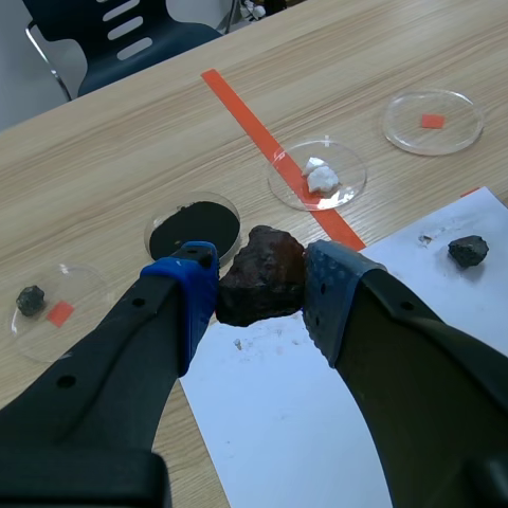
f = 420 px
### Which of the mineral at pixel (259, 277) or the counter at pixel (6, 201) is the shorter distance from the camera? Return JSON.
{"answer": "mineral"}

